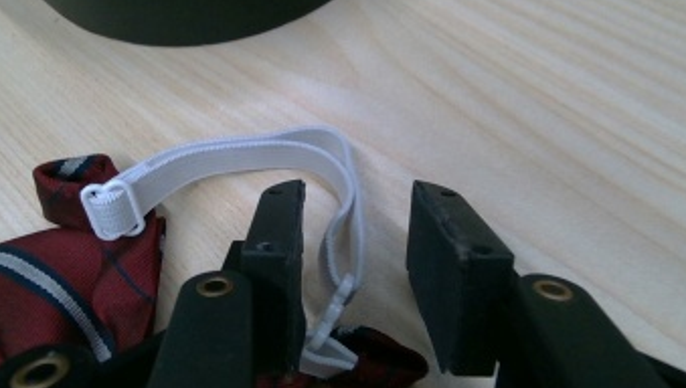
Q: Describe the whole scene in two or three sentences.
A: A dark red, patterned fabric item with navy and pale stripes, which looks like a pre-tied necktie or bow tie, lies on a light wood-grain surface with its white elastic strap looped above it. Two black gripper fingers reach in from the bottom of the view, open around part of the strap. The rounded edge of a dark object shows at the top left.
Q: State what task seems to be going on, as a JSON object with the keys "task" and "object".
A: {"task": "appears to be positioning the open gripper around the strap, possibly to grasp it", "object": "white elastic strap attached to a dark red patterned fabric item"}
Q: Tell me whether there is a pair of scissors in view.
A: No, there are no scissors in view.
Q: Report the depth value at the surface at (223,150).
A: 11.4 cm.
